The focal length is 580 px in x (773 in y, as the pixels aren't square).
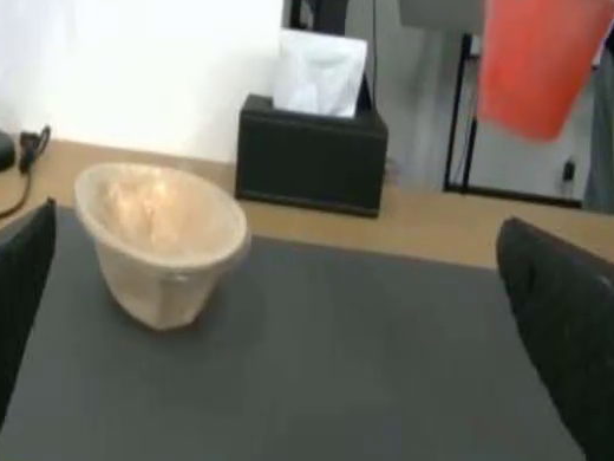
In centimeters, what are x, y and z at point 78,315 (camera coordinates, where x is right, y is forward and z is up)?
(-19.9, 47.9, -5.5)

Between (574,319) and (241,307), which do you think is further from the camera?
(241,307)

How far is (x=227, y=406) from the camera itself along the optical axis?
414 millimetres

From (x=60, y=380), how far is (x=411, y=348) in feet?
0.964

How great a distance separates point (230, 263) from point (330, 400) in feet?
0.360

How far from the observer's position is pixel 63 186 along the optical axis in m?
0.749

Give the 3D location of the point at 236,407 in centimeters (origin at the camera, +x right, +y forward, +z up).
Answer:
(-5.2, 41.6, -9.7)

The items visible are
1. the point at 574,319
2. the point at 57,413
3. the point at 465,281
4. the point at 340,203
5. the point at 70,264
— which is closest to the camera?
the point at 574,319

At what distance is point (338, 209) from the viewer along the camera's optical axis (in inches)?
31.30

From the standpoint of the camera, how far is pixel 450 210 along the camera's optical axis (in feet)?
2.843

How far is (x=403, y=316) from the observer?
0.566m

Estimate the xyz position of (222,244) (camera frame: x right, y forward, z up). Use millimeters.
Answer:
(-77, 512, -9)

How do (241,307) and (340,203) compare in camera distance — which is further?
(340,203)

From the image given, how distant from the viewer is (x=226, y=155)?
3.119 feet

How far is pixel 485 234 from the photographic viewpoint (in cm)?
80.3

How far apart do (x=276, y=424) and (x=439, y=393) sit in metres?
0.137

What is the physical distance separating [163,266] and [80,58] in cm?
61.1

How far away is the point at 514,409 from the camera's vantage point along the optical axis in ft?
1.514

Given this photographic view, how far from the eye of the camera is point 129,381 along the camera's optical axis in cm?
41.9

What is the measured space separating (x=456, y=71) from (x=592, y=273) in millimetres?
3247

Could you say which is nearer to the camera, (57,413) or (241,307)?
(57,413)

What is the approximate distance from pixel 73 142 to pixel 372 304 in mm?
607

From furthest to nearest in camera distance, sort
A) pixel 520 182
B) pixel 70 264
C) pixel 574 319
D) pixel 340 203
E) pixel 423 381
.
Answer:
pixel 520 182
pixel 340 203
pixel 70 264
pixel 423 381
pixel 574 319
